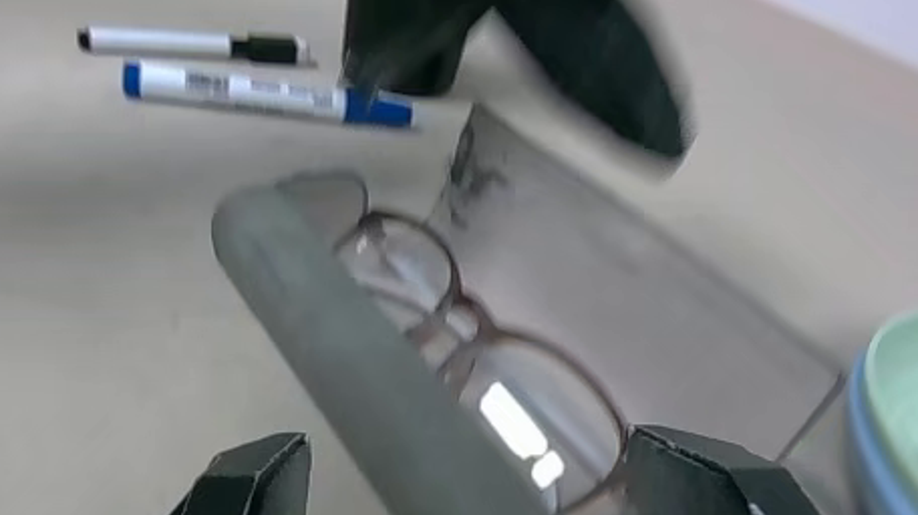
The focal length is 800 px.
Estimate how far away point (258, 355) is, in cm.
22.1
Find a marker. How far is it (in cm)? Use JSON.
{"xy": [147, 81], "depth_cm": 32.7}
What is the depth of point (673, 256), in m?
0.22
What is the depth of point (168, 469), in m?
0.18
